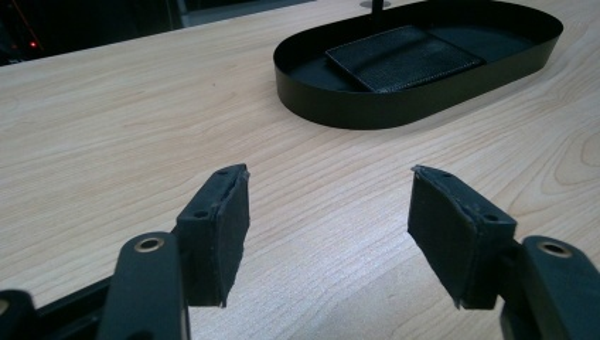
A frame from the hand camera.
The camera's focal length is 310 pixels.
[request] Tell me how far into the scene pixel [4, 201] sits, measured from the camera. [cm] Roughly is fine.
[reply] 19 cm
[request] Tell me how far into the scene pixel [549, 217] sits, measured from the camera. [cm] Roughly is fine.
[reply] 16 cm
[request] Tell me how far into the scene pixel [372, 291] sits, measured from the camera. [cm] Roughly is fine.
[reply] 14 cm
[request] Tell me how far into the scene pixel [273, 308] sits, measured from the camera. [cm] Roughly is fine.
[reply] 14 cm
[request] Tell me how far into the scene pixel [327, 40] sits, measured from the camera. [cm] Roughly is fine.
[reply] 33 cm
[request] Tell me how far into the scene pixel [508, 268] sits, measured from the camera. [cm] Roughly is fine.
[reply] 7 cm
